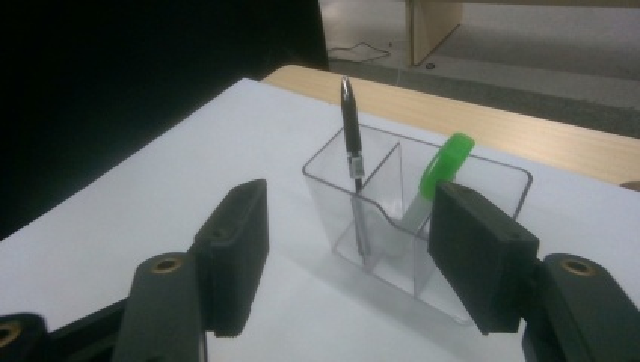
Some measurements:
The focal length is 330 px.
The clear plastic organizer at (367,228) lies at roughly 219 mm from the camera.
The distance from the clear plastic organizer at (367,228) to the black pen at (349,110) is 85 mm.
